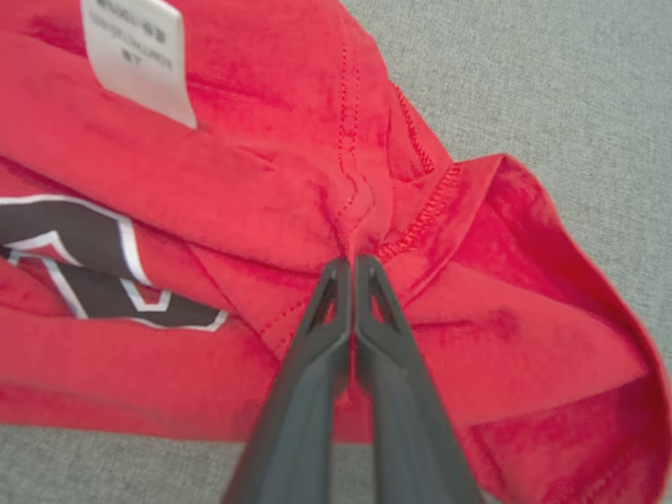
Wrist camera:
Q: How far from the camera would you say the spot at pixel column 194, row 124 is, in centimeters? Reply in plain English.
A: Looking through the camera, the spot at pixel column 194, row 124 is about 10.9 cm away.
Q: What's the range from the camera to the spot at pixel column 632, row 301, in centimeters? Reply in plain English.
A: In camera coordinates, the spot at pixel column 632, row 301 has a depth of 15.5 cm.
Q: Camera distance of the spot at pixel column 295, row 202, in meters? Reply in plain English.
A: Relative to the camera, the spot at pixel column 295, row 202 sits at a depth of 0.113 m.
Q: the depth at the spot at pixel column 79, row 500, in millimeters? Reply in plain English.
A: The spot at pixel column 79, row 500 appears at a camera distance of 120 mm.
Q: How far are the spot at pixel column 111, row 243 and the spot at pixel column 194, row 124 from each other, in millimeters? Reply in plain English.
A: The spot at pixel column 194, row 124 lies at a distance from the spot at pixel column 111, row 243 of about 37 mm.
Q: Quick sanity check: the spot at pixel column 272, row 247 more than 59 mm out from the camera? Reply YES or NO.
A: YES.
